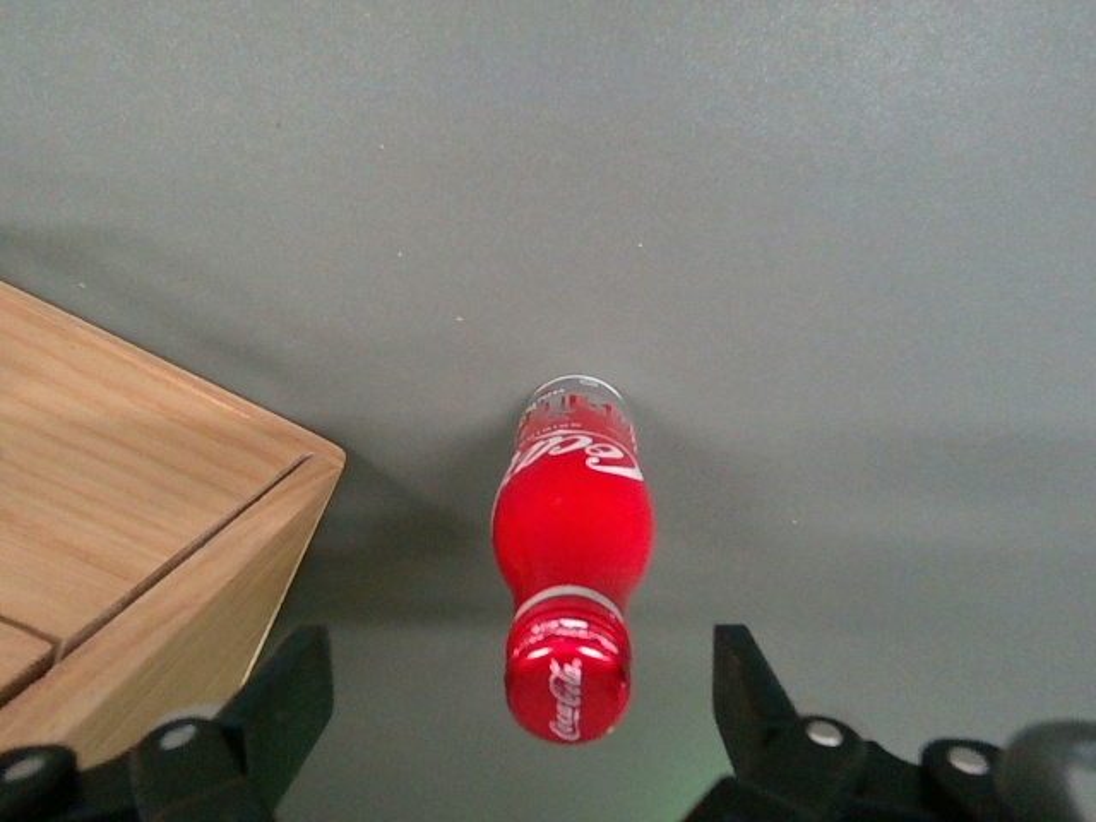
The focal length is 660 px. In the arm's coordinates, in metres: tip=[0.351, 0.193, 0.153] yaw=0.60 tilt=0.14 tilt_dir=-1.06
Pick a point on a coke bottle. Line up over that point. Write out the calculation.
Coke bottle: at (572, 523)
Spot straight below the gripper: (514, 638)
Error right in the picture ≈ 0.014 m
Error up in the picture ≈ 0.015 m
Picture right, in the arm's axes = (cos(yaw), sin(yaw)) = (cos(0.60), sin(0.60)) = (0.825, 0.565)
Picture up, in the arm's axes = (-sin(yaw), cos(yaw)) = (-0.565, 0.825)
Move = error right × picture right + error up × picture up = 0.014 × (0.825, 0.565) + 0.015 × (-0.565, 0.825) = (0.003, 0.020) m
New position = tip + move = (0.351, 0.193) + (0.003, 0.020) = (0.354, 0.213) m
Length of the move = √(0.003² + 0.020²) = 0.02022 m
Already lined up (within 0.02 m)? 0.02022 ≥ 0.02, so no
